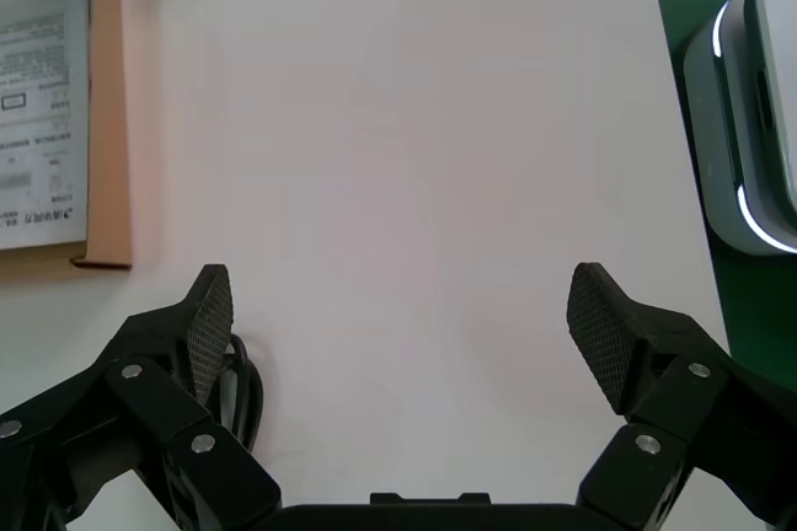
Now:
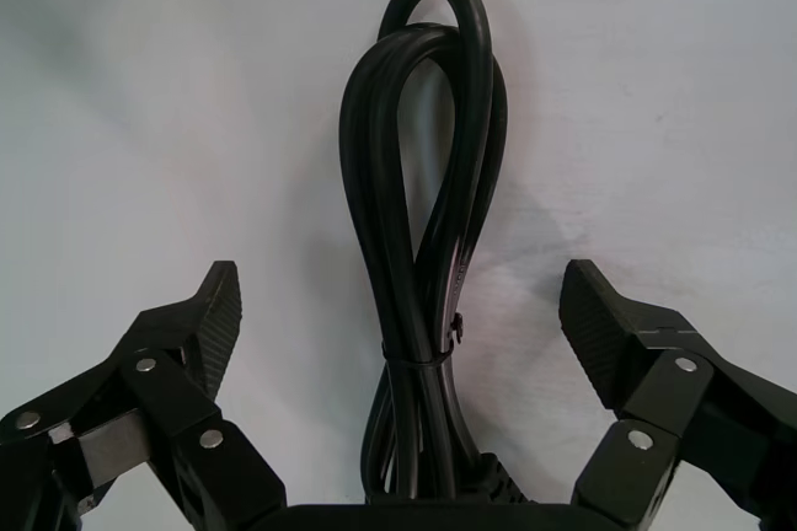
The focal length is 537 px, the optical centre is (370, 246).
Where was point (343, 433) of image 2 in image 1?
out of view
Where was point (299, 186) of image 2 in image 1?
hidden
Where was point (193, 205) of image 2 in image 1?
hidden
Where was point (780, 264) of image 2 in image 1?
[392, 451]
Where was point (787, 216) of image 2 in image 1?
[390, 427]
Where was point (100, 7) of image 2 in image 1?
[80, 322]
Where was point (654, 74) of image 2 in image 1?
[328, 365]
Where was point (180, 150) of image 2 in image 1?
hidden
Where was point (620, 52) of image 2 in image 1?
[314, 355]
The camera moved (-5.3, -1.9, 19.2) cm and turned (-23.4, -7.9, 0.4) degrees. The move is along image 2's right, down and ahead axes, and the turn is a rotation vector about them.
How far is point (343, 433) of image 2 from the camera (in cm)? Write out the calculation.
In image 1: out of view, so can't triangulate
Depth ≈ 20.9 cm
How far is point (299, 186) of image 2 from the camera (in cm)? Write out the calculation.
In image 1: hidden, so can't triangulate
Depth ≈ 17.6 cm
